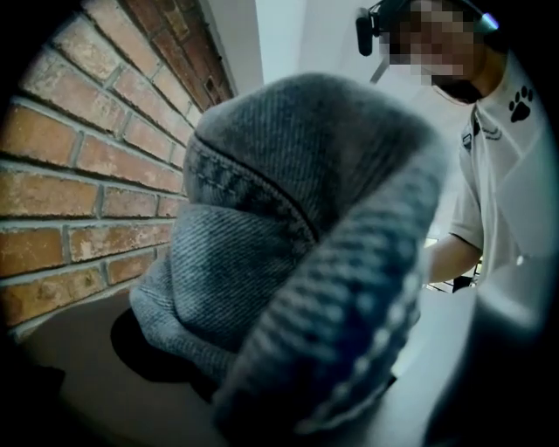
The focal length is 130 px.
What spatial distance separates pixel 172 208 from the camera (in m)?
0.258

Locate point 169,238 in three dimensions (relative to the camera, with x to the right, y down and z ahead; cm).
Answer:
(-25.8, 4.4, 25.9)

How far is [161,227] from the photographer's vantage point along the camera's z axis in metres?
0.230

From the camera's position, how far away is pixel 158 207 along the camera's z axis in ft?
0.707

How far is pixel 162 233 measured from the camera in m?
0.235

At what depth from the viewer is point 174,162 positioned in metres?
0.232

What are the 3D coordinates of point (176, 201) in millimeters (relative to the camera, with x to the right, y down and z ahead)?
(-241, -45, 269)

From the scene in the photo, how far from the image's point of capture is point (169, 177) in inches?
9.10

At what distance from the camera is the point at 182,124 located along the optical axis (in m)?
0.216

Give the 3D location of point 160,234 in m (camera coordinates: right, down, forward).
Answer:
(-0.255, 0.031, 0.230)

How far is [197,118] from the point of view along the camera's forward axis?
253 millimetres

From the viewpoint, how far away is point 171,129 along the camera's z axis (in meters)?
0.193
